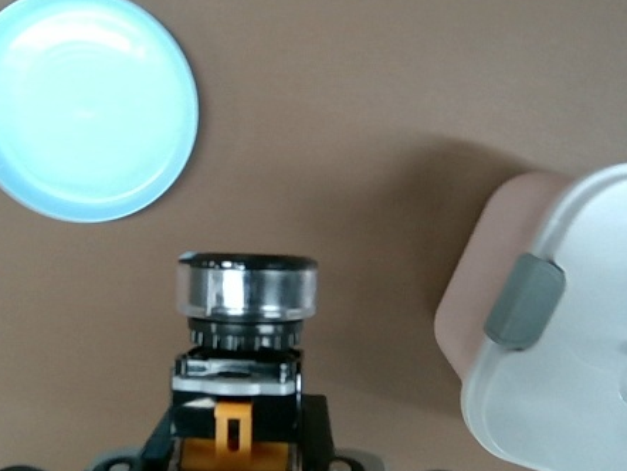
Work out how far the point at (x=356, y=351) is from the camera's viewpoint. Roughly is fine.
Answer: Estimated at 547 millimeters.
Need to know the nearer one: the switch seen at (x=244, y=324) or the point at (x=114, y=327).
Answer: That would be the switch seen at (x=244, y=324).
camera to the point at (x=353, y=261) distance pls
Roughly is fine.
Answer: The camera is 523 millimeters from the point at (x=353, y=261).
Is the point at (x=579, y=426) farther from the camera than the point at (x=497, y=156)? Return a boolean.
Answer: false
